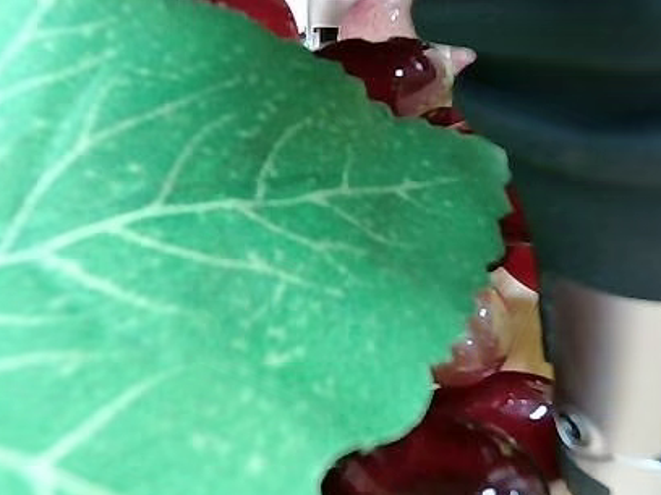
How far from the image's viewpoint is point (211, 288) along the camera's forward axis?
0.060 meters

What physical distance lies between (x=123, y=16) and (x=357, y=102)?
0.110 ft

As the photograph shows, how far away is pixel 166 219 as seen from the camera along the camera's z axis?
61 millimetres

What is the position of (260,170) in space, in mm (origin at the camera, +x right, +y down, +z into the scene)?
(-9, -10, 67)

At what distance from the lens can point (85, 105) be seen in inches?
2.38

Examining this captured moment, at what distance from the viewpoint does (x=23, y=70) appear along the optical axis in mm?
59

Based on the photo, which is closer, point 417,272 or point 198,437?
point 198,437

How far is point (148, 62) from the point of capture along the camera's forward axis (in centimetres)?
6.4

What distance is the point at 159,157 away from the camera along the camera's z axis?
0.062 m

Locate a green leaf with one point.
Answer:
(102, 316)

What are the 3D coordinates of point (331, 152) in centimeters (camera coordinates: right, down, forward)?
(0.0, -1.3, 7.2)

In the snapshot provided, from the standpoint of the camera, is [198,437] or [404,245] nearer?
[198,437]

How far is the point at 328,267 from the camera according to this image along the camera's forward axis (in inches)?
2.61

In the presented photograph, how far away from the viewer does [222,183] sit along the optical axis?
6.4 centimetres

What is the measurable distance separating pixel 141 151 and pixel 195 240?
1.3 centimetres

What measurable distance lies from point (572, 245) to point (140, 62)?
2.36 inches
